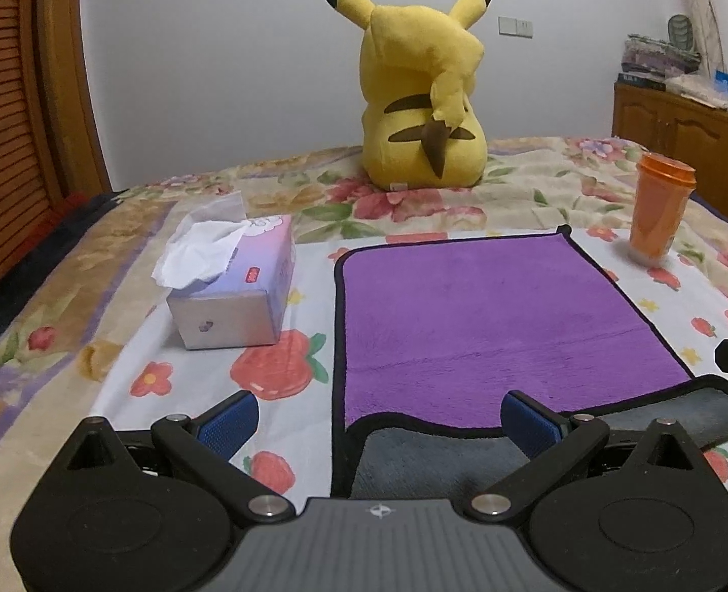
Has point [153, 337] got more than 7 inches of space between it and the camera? yep
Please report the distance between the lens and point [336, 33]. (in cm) 127.3 centimetres
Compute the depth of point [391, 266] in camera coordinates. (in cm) 39.3 centimetres
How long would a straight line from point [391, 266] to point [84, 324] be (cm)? 37.2 centimetres
